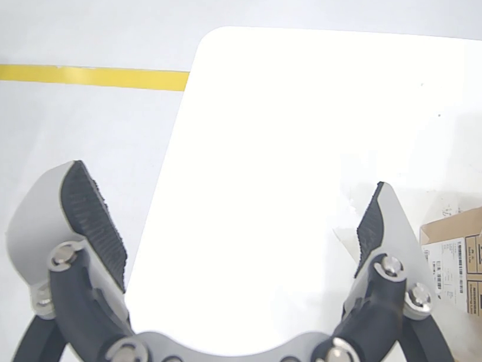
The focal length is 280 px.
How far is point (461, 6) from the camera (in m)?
1.15
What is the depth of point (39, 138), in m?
1.26
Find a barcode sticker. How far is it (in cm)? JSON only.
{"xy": [443, 258], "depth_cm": 28.5}
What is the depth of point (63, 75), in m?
1.35
